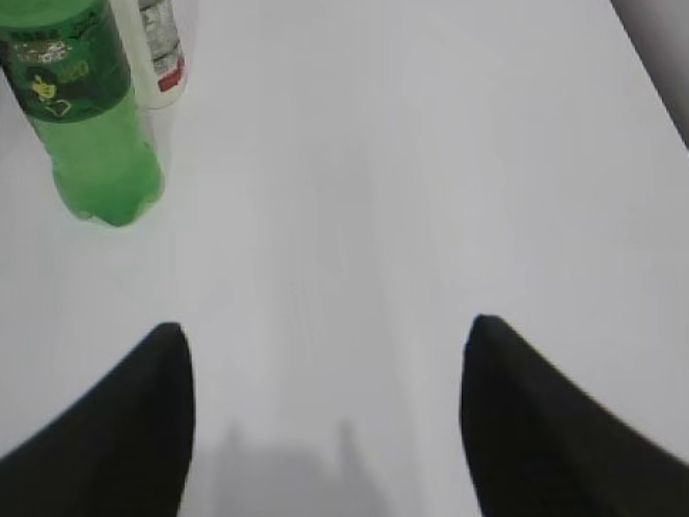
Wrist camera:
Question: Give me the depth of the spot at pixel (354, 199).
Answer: 427mm

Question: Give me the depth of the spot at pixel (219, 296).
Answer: 384mm

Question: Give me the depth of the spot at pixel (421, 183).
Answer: 436mm

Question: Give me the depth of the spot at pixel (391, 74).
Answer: 495mm

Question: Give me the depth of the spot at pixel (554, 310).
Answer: 383mm

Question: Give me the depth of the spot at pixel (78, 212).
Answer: 398mm

